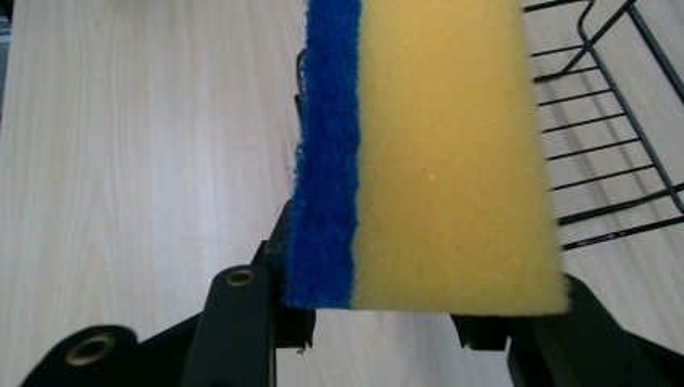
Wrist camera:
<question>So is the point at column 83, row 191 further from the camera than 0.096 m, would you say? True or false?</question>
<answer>true</answer>
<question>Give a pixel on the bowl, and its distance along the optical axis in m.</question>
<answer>not found</answer>
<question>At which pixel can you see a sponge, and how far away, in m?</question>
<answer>column 436, row 153, 0.060 m</answer>
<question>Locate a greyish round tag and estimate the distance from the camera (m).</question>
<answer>not in view</answer>
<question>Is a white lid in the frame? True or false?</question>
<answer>false</answer>
